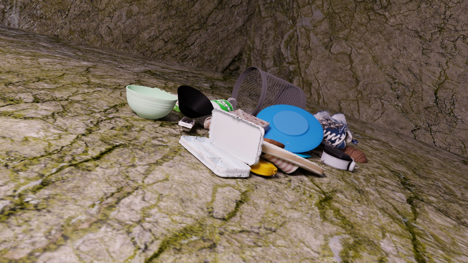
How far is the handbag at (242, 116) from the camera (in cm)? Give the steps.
Edges: (204, 121), (269, 123)
True span ≈ 19.5 cm
Span in pixels = √((269 − 204)² + (123 − 121)²) = 65 px
Focal length ≈ 340 px
Distance = focal length × true span / span in pixels = 340 × 19.5 / 65 = 102.0 cm
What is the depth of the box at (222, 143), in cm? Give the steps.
Edges: (180, 136), (250, 168)
True span ≈ 17.8 cm
Span in pixels = √((250 − 180)² + (168 − 136)²) = 77 px
Distance = focal length × true span / span in pixels = 340 × 17.8 / 77 = 78.6 cm
